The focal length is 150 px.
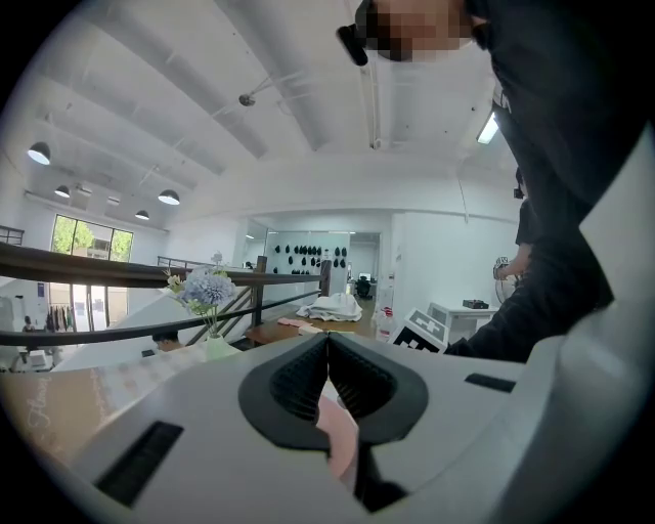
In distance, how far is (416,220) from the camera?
2.27 metres

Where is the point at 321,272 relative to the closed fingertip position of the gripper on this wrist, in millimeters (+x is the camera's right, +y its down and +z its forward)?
(-86, 179, 2448)

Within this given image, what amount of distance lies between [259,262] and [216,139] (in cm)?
293.0

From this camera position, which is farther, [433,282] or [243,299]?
[243,299]

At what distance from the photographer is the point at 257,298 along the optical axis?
0.95 metres

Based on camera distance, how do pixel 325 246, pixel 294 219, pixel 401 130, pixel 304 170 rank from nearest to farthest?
1. pixel 401 130
2. pixel 304 170
3. pixel 294 219
4. pixel 325 246

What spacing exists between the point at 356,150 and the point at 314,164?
2.851 ft

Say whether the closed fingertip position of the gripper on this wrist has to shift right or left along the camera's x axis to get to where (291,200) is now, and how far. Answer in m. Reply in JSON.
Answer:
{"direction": "left", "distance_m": 0.698}

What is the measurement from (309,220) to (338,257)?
1.33 meters

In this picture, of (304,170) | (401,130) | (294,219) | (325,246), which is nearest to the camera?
(401,130)

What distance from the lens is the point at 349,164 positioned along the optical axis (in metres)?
2.63

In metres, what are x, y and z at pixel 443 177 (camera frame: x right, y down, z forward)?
(2.027, -1.409, 2.127)

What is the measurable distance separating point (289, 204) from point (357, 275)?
3.26 meters

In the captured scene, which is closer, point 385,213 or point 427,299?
point 427,299

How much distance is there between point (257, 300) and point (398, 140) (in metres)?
3.31

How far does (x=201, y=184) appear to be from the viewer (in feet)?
12.56

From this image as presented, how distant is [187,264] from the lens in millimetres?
3779

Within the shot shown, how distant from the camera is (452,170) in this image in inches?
82.08

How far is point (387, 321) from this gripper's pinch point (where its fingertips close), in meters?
2.24

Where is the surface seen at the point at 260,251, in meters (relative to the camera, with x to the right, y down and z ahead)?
(-2.159, -0.246, 4.834)

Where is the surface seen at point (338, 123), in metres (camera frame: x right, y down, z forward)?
(0.207, -2.400, 2.223)

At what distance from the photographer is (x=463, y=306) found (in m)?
1.60

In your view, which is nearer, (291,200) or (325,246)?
(291,200)

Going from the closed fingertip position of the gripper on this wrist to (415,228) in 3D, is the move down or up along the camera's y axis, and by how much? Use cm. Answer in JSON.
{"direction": "up", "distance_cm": 53.6}

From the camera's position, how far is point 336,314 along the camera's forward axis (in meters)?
1.05

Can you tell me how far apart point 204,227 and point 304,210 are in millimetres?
3173

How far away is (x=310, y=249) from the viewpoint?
4.69 meters
